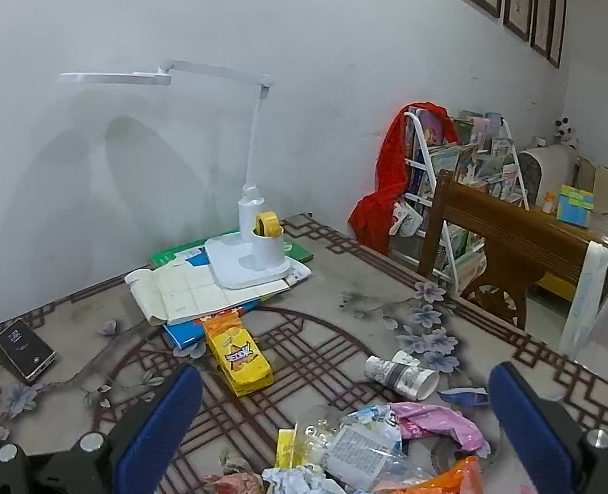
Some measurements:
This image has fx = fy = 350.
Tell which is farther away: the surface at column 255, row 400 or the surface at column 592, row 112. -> the surface at column 592, row 112
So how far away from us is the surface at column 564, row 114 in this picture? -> 252.4 centimeters
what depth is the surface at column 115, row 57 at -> 52.2 centimeters
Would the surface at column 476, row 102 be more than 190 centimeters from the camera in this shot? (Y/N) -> N
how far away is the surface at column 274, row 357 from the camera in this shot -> 50.6 centimeters
